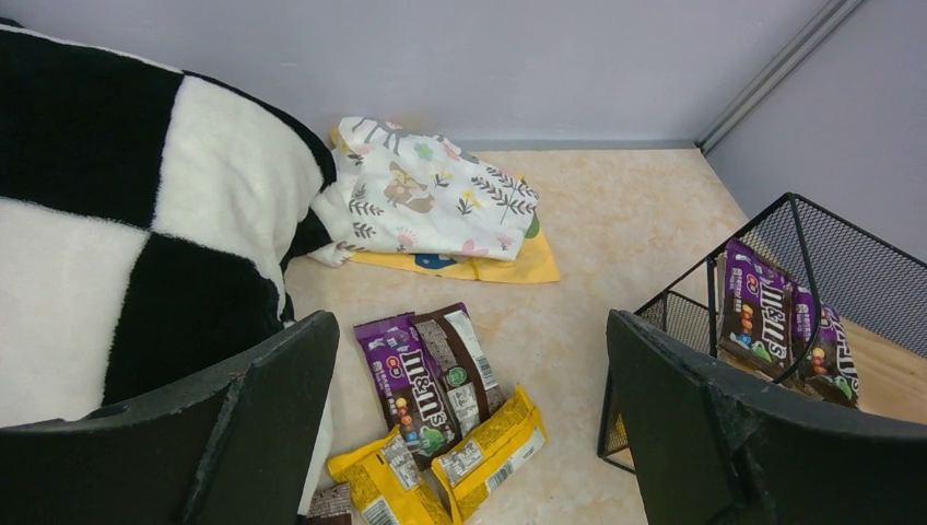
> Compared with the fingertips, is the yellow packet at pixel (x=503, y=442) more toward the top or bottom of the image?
The yellow packet at pixel (x=503, y=442) is nearer the bottom of the image than the fingertips.
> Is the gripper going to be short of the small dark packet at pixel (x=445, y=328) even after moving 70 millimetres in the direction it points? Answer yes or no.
yes
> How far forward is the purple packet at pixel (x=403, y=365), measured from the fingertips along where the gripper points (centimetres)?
The approach depth from the fingertips to the purple packet at pixel (x=403, y=365) is about 12.6 centimetres.
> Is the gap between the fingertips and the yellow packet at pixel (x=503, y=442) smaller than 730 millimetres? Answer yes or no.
yes
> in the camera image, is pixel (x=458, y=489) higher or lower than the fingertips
In the camera image, pixel (x=458, y=489) appears lower than the fingertips.
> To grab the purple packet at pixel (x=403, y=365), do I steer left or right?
With the gripper as reference, the purple packet at pixel (x=403, y=365) sits to the left.
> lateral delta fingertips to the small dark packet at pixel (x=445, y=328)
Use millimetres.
Lining my fingers up with the small dark packet at pixel (x=445, y=328) takes a sideways move of 26 millimetres left.
